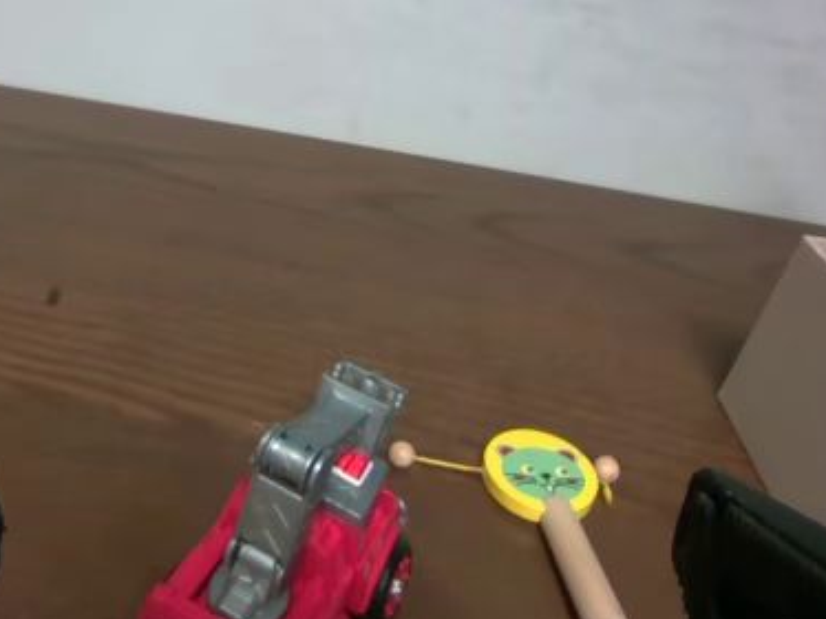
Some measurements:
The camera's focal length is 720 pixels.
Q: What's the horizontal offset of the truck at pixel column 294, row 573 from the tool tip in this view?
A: 0.9 cm left.
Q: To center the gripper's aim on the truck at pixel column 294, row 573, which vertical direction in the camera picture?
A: Down.
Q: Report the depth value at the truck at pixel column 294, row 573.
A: Around 20.7 cm.
